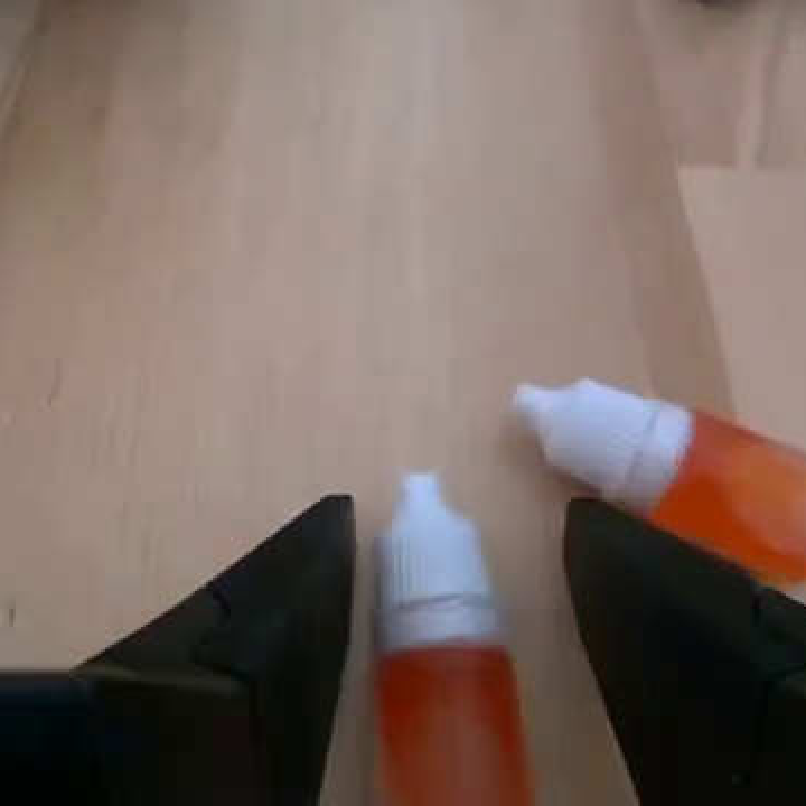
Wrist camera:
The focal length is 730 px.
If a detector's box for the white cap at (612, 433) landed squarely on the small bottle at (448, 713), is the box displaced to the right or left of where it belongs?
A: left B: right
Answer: A: left
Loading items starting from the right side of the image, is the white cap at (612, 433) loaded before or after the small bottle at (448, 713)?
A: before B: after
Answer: A: before
